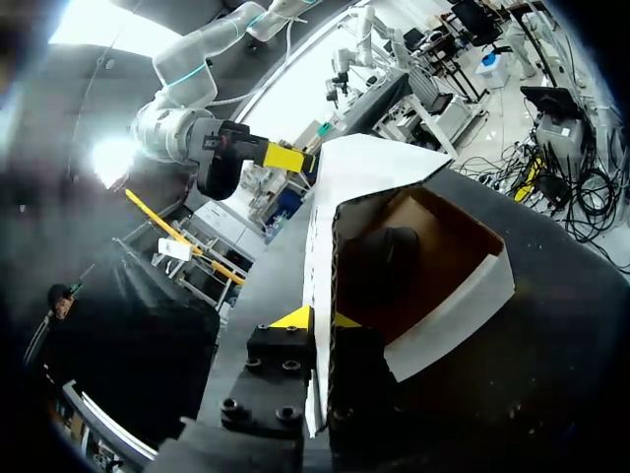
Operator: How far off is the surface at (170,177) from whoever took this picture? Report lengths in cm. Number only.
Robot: 376.5
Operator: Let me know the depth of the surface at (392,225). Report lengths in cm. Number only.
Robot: 21.5
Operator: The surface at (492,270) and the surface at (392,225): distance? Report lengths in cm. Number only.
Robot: 13.2
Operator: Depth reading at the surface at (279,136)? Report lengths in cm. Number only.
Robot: 445.1
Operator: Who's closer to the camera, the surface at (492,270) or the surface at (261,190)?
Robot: surface at (492,270)
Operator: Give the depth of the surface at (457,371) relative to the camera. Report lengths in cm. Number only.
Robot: 7.3
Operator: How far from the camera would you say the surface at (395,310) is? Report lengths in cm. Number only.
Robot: 14.2
